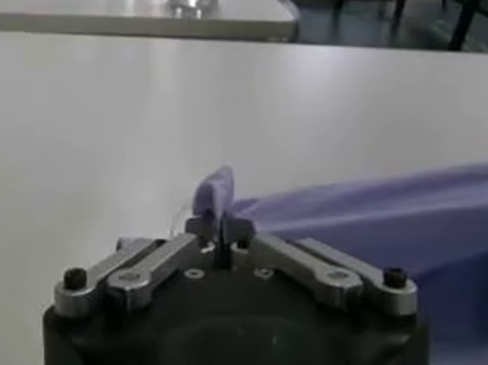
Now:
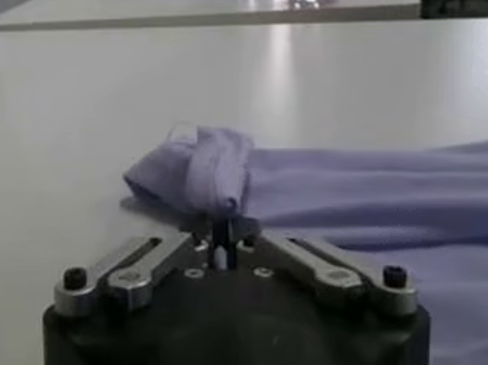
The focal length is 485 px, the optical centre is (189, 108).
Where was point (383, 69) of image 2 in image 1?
[272, 112]
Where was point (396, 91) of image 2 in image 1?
[288, 144]
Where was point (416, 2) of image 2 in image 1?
[291, 19]
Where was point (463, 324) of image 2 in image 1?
out of view
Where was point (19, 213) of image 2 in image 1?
out of view
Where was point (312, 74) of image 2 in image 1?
[208, 116]
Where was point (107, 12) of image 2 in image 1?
out of view
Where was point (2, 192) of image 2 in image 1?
out of view
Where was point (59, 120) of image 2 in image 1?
out of view
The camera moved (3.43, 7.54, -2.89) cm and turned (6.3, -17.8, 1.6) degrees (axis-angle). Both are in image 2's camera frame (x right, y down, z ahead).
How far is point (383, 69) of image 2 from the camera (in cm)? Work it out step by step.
In image 1: (272, 112)
Lens distortion: small
With the camera's turn undone = (272, 112) rotated by (-6.3, 17.8, -1.6) degrees = (444, 165)
Shift in y = 165 - 69 = 96 px
Pixels from centre = 165 - 108 = 57 px
Depth = (focal length * move down - pixels from centre * move ahead) / shift = (485 * 7.54 - 57 * (-2.89)) / 96 = (3656.9 - (-164.73)) / 96 = 3821.63 / 96 = 39.8 cm
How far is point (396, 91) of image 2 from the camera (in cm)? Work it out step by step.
In image 1: (288, 144)
Lens distortion: small
With the camera's turn undone = (288, 144) rotated by (-6.3, 17.8, -1.6) degrees = (467, 201)
Shift in y = 201 - 91 = 110 px
Pixels from centre = 201 - 108 = 93 px
Depth = (focal length * move down - pixels from centre * move ahead) / shift = (485 * 7.54 - 93 * (-2.89)) / 110 = (3656.9 - (-268.77)) / 110 = 3925.67 / 110 = 35.7 cm
